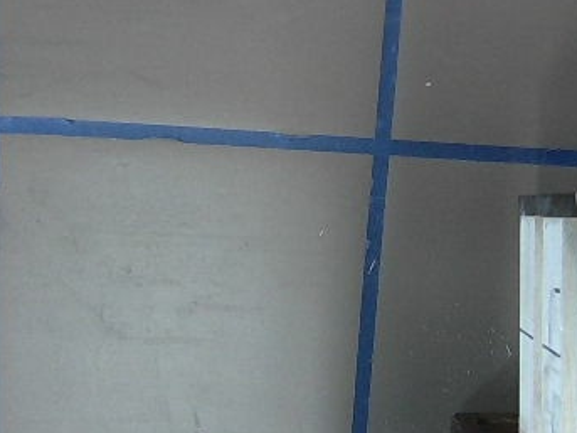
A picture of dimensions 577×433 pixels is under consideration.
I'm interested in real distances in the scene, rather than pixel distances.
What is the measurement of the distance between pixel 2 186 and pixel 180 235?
0.111 meters

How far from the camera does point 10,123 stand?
0.479m

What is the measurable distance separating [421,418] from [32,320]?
0.251 metres

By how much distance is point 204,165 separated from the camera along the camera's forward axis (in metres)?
0.478

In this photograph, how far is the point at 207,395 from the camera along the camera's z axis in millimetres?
490

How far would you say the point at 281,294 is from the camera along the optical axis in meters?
0.483

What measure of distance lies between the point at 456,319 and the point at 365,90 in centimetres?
15.0

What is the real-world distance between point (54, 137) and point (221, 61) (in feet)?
0.360

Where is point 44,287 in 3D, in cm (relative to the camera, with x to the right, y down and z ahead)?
(-15.0, 4.4, 48.7)

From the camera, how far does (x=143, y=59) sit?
47.4 centimetres

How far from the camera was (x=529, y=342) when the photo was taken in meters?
0.368

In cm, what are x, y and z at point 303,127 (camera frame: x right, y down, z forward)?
(0.9, -5.3, 47.4)

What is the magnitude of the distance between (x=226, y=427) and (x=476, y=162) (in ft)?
0.740

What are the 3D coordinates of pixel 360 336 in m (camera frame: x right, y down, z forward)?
(0.045, 0.074, 0.484)

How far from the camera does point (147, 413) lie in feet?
1.613

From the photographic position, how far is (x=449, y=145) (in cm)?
47.3

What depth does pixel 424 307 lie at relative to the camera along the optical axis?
0.481 m

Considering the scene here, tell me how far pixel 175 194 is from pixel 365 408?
0.583 feet
